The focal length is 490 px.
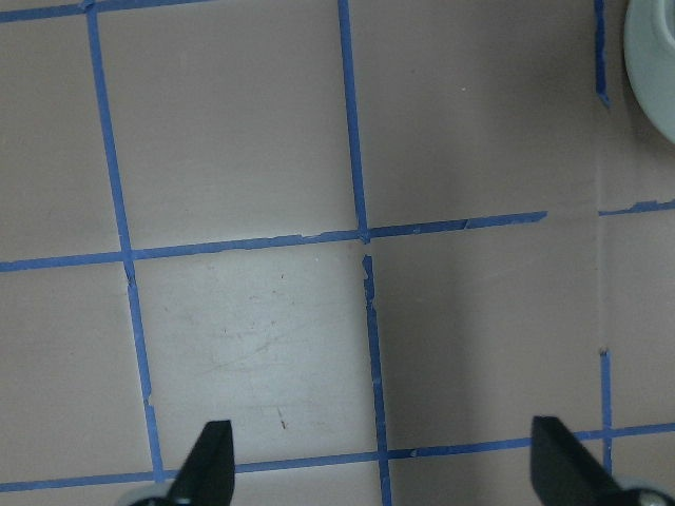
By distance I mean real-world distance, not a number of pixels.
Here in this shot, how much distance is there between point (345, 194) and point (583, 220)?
0.783 ft

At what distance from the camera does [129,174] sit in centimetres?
47.8

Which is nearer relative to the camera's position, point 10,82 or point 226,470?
point 226,470

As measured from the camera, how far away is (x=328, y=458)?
52.5cm

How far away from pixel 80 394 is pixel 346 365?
27.7cm

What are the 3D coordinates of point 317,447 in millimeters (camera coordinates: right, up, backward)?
(-30, -208, -522)

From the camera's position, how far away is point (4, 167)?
0.474 m

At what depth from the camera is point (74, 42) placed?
17.96 inches

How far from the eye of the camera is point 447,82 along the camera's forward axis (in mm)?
468

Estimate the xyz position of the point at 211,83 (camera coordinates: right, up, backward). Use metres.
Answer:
(-0.127, 0.158, -0.464)

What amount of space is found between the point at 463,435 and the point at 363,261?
21.6cm

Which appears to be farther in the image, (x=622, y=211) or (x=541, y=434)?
(x=622, y=211)

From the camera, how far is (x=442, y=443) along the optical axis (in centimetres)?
52.4

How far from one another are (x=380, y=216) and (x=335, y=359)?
0.154 m

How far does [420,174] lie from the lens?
482 mm

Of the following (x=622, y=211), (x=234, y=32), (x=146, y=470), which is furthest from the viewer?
(x=146, y=470)

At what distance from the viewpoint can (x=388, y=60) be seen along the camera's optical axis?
1.520ft

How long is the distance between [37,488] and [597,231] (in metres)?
0.642

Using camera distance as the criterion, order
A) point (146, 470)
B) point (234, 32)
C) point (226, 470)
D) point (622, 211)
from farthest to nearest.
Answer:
point (146, 470) > point (622, 211) > point (234, 32) > point (226, 470)

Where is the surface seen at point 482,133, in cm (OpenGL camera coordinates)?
(13.1, 11.4, -47.6)

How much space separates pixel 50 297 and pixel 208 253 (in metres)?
0.167

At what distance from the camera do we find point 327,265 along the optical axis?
0.494 meters

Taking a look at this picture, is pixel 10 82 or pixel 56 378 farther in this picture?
pixel 56 378
